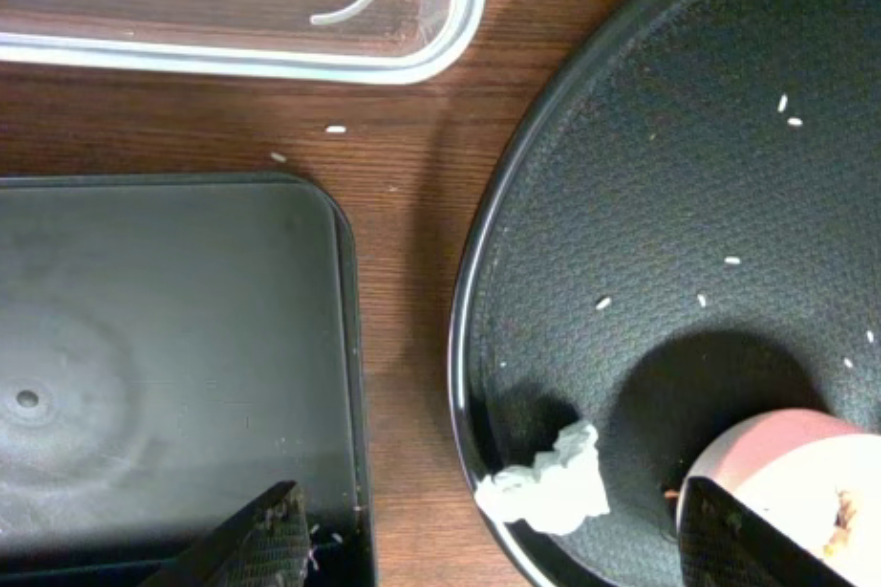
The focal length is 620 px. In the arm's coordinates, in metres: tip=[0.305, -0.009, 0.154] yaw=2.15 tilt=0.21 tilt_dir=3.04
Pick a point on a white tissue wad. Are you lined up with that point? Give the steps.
White tissue wad: at (549, 494)
Spot straight below the gripper: (441, 261)
Error right in the image ≈ 0.042 m
Error up in the image ≈ -0.094 m
Image right, in the arm's axes = (cos(yaw), sin(yaw)) = (cos(2.15), sin(2.15)) = (-0.547, 0.837)
Image up, in the arm's axes = (-sin(yaw), cos(yaw)) = (-0.837, -0.547)
Move = error right · image right + error up · image up = 0.042 · (-0.547, 0.837) + (-0.094) · (-0.837, -0.547) = (0.056, 0.087) m
Goal = tip + move = (0.305, -0.009) + (0.056, 0.087) = (0.361, 0.078) m
Distance to move = √(0.056² + 0.087²) = 0.103 m
Lined up (within 0.02 m)? 0.103 ≥ 0.02, so no
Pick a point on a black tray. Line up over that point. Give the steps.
Black tray: at (660, 178)
Spot straight below the gripper: (441, 261)
Error right in the image ≈ 0.088 m
Error up in the image ≈ 0.033 m
Image right, in the arm's axes = (cos(yaw), sin(yaw)) = (cos(2.15), sin(2.15)) = (-0.547, 0.837)
Image up, in the arm's axes = (-sin(yaw), cos(yaw)) = (-0.837, -0.547)
Move = error right · image right + error up · image up = 0.088 · (-0.547, 0.837) + 0.033 · (-0.837, -0.547) = (-0.076, 0.056) m
Goal = tip + move = (0.305, -0.009) + (-0.076, 0.056) = (0.229, 0.047) m
Distance to move = √((-0.076)² + 0.056²) = 0.094 m
Lined up before the move (within 0.02 m)? 0.094 ≥ 0.02, so no
